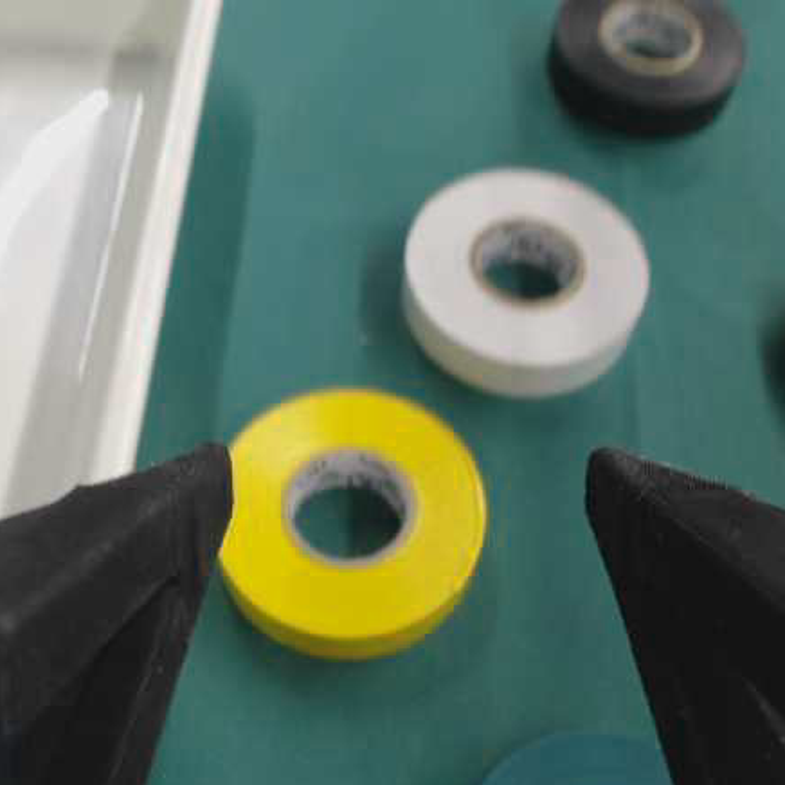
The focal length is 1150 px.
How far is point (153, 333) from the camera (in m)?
0.30
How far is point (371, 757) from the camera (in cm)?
29.3
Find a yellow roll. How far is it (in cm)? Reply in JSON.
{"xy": [433, 523], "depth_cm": 30.7}
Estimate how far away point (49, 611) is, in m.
0.10
